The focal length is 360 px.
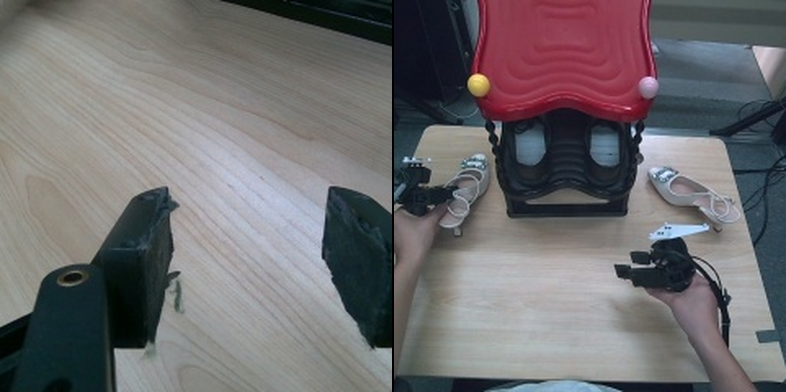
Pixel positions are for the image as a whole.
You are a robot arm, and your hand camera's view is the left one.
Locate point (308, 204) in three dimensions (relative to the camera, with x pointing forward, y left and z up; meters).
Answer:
(0.172, -0.056, -0.004)

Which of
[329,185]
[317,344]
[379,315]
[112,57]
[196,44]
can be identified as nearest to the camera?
[379,315]

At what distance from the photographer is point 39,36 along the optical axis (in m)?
0.343

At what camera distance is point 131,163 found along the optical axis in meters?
0.227

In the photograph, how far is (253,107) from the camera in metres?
0.213

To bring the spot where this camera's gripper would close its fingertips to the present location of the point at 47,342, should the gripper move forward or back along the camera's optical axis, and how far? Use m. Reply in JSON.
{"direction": "back", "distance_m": 0.056}

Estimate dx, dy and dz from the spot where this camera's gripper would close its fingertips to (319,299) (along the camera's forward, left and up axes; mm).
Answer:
(40, -38, -37)

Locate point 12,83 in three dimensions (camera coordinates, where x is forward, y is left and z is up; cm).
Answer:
(32.1, 16.1, 9.8)

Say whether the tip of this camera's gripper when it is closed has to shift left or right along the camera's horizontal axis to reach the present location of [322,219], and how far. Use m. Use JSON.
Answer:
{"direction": "right", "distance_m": 0.044}

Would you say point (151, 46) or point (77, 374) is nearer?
point (77, 374)

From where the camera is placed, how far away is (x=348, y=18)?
0.206 meters

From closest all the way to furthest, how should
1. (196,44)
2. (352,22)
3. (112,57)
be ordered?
1. (352,22)
2. (196,44)
3. (112,57)

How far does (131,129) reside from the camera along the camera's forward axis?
0.241 meters

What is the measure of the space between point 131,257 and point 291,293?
0.350ft

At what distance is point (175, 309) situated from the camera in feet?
0.568

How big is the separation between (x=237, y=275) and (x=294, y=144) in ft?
0.253

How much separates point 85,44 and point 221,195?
0.204 meters

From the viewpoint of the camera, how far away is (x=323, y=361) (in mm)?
140

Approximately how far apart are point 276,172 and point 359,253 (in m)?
0.110

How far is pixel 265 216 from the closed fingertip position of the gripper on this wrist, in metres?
0.069

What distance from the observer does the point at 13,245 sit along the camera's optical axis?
23.2 cm

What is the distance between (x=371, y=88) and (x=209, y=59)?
4.32 inches

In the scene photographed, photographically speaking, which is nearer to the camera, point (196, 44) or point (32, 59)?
point (196, 44)

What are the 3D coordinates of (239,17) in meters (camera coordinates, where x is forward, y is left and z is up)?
(0.255, -0.032, 0.130)

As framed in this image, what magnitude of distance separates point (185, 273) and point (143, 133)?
102 millimetres

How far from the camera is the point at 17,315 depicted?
206 millimetres

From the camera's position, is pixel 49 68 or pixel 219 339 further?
pixel 49 68
